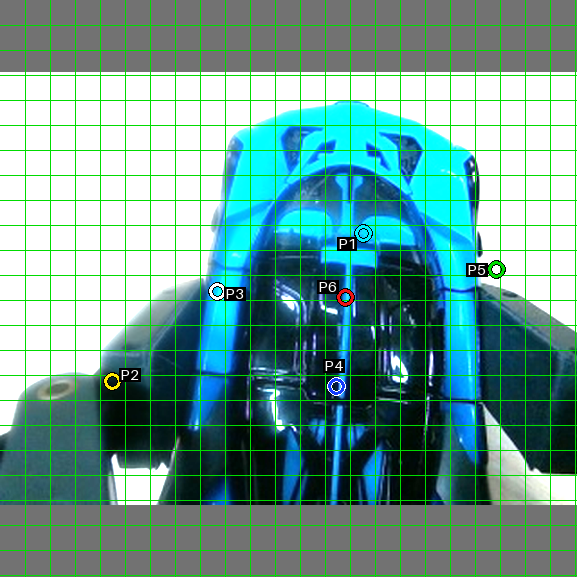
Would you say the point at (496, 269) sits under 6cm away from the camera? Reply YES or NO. NO.
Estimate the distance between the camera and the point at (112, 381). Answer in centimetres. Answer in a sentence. The camera is 6.3cm from the point at (112, 381).
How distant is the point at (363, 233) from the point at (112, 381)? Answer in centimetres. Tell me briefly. Around 5.3cm, point to point.
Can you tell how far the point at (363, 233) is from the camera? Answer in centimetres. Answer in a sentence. The point at (363, 233) sits about 7.8cm away.
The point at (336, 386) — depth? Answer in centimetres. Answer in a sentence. I'd say 6.9cm.
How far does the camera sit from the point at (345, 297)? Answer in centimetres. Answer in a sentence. It's roughly 7.3cm from the lens.
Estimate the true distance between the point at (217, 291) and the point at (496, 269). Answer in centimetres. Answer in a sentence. It's about 9.4cm.
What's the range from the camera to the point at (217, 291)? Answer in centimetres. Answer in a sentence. It's 7.8cm away.
